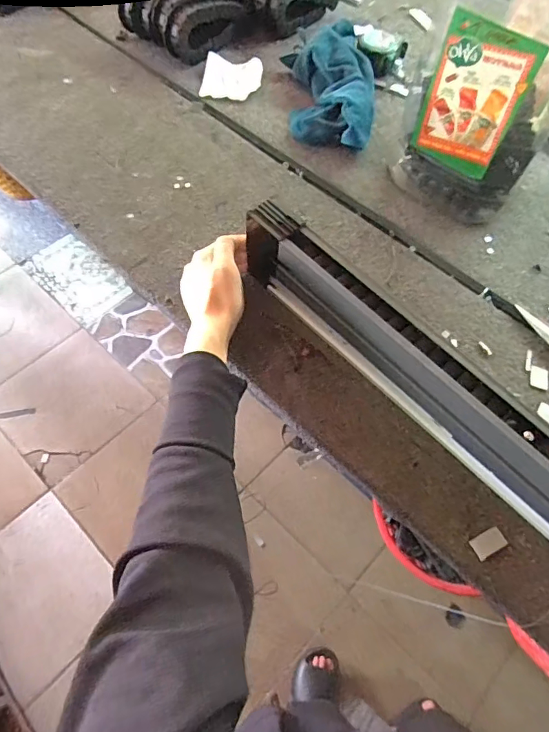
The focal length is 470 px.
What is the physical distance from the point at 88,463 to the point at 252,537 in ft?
1.717

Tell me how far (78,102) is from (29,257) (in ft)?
4.137

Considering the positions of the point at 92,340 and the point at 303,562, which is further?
the point at 92,340

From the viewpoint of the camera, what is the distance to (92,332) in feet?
5.248

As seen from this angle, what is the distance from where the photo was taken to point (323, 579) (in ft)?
4.225

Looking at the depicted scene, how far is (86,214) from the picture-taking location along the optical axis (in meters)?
0.557

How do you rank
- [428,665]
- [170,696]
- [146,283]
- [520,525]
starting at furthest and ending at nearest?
1. [428,665]
2. [146,283]
3. [520,525]
4. [170,696]

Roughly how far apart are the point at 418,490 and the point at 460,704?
3.483 feet

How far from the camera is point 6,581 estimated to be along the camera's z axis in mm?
1223

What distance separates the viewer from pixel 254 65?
27.12 inches

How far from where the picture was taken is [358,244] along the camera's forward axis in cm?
55.9

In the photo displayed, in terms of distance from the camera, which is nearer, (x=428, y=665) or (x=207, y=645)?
(x=207, y=645)

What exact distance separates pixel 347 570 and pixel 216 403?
42.31 inches

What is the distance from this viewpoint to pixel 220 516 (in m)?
0.345

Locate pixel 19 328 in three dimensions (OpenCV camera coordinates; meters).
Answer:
(-0.860, -0.128, 1.595)

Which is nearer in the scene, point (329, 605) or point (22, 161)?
point (22, 161)

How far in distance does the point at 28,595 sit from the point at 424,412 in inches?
48.47

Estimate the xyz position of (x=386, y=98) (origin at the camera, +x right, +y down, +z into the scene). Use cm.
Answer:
(16.4, -39.1, 69.1)

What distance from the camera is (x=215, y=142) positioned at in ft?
2.069

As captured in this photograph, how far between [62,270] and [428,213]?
58.85 inches

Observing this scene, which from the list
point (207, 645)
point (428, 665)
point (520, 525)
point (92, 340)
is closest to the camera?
point (207, 645)

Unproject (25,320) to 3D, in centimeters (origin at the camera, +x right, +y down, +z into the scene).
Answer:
(-84.9, -15.5, 161.0)

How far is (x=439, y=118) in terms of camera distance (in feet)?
1.655
